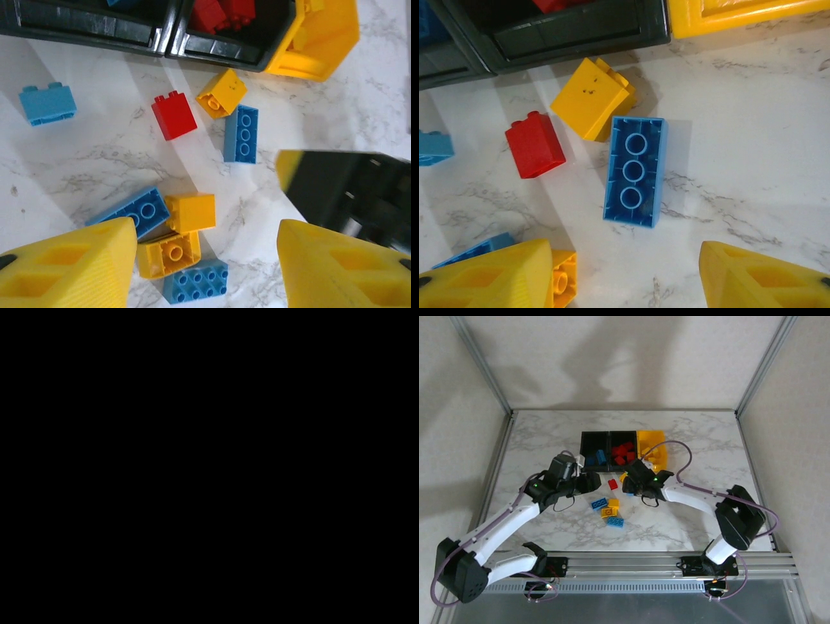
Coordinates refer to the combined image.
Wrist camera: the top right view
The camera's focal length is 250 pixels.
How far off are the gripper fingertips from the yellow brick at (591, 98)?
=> 9 cm.
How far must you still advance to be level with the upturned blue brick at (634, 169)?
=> 7 cm.
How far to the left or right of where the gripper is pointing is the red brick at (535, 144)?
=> Left 6 cm.
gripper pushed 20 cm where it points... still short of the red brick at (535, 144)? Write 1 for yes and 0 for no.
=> 0
